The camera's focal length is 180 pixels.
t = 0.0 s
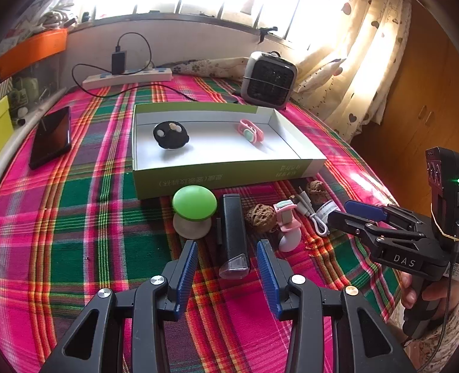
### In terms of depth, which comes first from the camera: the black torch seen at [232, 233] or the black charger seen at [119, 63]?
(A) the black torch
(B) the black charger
(A)

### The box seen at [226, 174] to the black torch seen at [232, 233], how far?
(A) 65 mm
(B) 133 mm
(A)

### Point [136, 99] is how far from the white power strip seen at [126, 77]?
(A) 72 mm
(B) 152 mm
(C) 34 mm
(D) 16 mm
(B)

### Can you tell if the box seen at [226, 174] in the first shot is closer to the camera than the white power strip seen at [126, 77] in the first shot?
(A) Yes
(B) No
(A)

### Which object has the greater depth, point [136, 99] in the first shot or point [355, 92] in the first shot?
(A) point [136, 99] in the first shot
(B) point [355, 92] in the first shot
(B)

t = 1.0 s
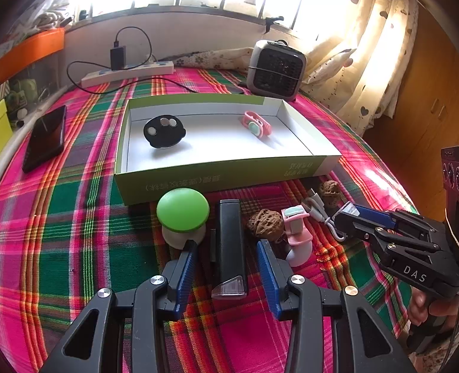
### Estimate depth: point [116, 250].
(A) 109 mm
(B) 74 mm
(A)

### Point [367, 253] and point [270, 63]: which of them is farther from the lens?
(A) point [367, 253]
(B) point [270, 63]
(B)

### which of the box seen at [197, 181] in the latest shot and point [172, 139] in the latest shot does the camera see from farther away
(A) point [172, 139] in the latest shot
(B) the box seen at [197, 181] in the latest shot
(A)

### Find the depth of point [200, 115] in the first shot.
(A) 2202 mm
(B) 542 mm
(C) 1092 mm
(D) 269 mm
(D)

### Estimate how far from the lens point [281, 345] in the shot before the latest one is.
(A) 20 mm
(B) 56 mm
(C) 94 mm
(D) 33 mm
(C)

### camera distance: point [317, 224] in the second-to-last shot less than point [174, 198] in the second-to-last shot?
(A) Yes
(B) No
(B)

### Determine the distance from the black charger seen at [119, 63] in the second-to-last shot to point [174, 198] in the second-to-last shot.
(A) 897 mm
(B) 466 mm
(B)

